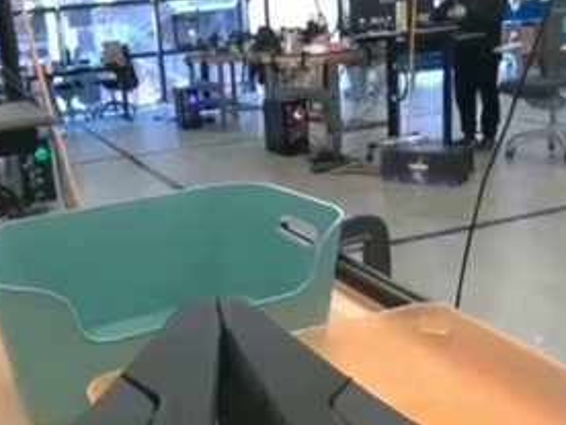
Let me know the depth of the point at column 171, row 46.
18.7 feet
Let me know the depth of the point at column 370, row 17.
14.6 feet
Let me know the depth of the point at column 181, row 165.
15.9 feet
